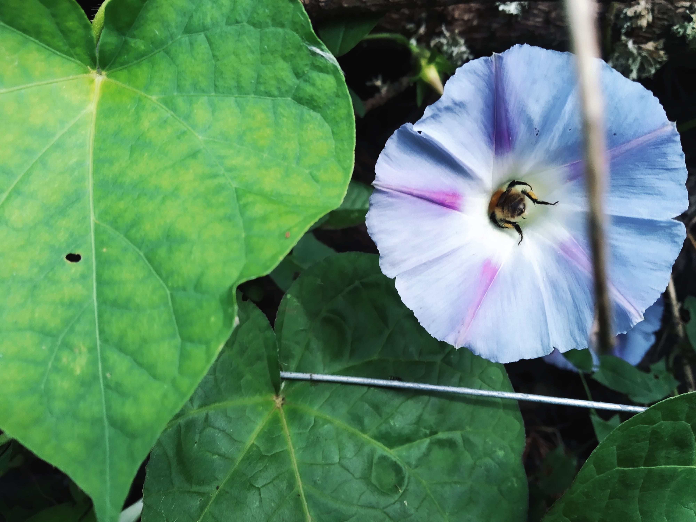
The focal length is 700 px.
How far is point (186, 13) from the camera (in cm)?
13.8
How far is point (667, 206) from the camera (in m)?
0.15
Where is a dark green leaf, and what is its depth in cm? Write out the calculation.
Pixel: (635, 379)
Opposite edges: (597, 370), (673, 388)
Size in the image = sqrt((673 - 597)^2 + (388 - 370)^2) = 78 px
True size: about 2.4 cm
Distance from the camera = focal length * true size / size in the image = 700 * 2.4 / 78 = 21.5 cm
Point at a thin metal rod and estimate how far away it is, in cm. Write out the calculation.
Pixel: (459, 391)
Opposite edges: (280, 374), (645, 408)
Size in the image = sqrt((645 - 280)^2 + (408 - 374)^2) = 367 px
True size: about 8.7 cm
Distance from the camera = focal length * true size / size in the image = 700 * 8.7 / 367 = 16.6 cm
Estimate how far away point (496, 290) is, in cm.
15.3
